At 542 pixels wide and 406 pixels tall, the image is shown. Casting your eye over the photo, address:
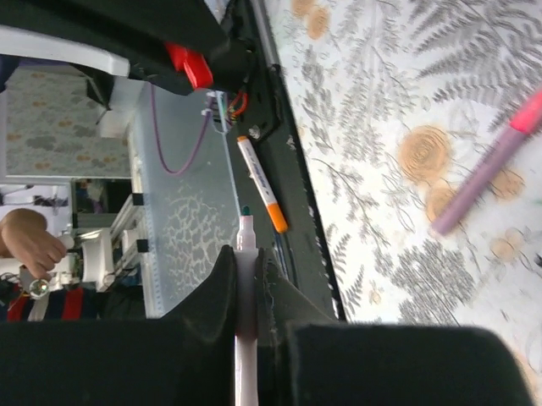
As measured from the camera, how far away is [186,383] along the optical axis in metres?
0.036

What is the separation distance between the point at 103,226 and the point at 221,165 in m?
1.792

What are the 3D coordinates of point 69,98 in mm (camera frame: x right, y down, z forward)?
(-1311, -679, 2303)

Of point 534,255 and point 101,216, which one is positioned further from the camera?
point 101,216

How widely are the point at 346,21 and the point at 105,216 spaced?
2.038 meters

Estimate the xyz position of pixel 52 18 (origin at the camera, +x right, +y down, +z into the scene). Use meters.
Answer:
(-0.072, -0.061, 0.117)

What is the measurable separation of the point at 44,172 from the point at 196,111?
6.350 feet

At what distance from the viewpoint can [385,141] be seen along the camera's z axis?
289 millimetres

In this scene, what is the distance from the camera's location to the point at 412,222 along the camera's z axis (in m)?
0.270

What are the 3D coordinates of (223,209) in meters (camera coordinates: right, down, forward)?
(-0.066, 0.009, 0.497)

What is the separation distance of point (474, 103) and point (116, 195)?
9.637 ft

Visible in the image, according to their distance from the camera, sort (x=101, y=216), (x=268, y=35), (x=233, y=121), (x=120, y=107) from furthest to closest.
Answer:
(x=101, y=216)
(x=120, y=107)
(x=233, y=121)
(x=268, y=35)

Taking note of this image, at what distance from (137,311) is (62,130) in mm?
1784

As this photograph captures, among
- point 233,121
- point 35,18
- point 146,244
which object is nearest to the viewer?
point 35,18

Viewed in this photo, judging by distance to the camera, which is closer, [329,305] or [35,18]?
[35,18]

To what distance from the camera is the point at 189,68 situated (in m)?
0.144

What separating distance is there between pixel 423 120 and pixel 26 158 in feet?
7.762

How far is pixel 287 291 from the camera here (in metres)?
0.094

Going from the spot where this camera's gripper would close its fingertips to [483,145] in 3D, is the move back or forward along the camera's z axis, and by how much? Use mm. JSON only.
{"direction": "forward", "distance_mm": 82}

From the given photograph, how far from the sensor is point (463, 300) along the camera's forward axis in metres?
0.240

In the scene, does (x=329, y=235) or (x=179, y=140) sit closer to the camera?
(x=329, y=235)

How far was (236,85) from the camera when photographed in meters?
0.431

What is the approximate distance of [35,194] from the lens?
2.933m

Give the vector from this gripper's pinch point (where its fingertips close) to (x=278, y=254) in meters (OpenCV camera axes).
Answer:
(0.016, 0.035, 0.246)

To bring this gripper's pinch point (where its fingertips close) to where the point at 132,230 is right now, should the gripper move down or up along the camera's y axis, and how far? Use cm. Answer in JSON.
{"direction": "down", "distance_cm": 4.6}

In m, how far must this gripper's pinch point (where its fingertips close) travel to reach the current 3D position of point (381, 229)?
0.172

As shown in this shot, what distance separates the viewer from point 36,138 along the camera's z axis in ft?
6.959
